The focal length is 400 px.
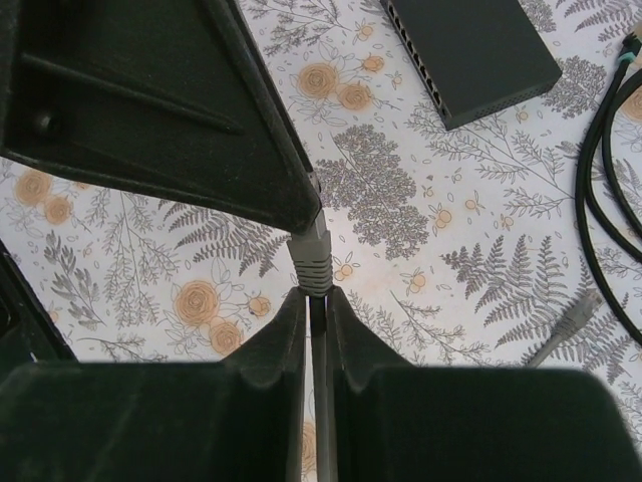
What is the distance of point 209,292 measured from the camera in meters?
0.35

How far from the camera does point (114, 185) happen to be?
98 mm

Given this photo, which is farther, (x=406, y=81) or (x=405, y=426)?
(x=406, y=81)

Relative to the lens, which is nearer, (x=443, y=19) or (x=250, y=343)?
(x=250, y=343)

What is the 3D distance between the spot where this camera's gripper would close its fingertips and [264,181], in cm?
5.5

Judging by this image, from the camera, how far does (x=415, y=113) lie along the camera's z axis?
361 millimetres

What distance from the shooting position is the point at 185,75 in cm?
9.7

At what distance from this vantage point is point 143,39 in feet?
0.30

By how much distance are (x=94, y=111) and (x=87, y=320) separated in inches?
12.48

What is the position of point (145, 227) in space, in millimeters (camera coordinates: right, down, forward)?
(-164, -17, 367)

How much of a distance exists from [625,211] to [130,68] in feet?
1.20

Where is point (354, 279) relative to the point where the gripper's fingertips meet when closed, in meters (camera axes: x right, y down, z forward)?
(0.029, 0.010, 0.185)

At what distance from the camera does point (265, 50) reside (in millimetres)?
395

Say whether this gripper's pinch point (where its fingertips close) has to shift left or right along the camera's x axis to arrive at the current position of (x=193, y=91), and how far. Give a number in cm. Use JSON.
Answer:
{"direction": "left", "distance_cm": 3.1}

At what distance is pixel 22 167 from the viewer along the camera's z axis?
1.310 ft

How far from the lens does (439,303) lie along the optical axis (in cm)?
32.2

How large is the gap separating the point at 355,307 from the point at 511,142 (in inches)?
7.85

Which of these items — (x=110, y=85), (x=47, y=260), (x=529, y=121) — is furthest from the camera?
(x=47, y=260)

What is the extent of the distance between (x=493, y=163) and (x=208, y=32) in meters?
0.31

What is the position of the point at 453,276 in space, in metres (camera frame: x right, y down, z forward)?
(0.110, 0.026, 0.325)

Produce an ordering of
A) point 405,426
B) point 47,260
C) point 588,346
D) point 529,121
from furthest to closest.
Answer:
point 47,260 → point 529,121 → point 588,346 → point 405,426

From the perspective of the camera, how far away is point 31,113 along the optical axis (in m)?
0.09

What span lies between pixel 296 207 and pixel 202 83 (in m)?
0.04

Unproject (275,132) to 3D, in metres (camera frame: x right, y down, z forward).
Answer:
(-0.012, -0.030, 0.106)

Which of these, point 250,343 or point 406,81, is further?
point 406,81

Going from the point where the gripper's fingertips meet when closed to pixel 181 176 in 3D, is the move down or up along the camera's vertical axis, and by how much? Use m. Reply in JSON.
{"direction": "up", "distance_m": 0.038}

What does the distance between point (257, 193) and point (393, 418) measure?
0.296 feet
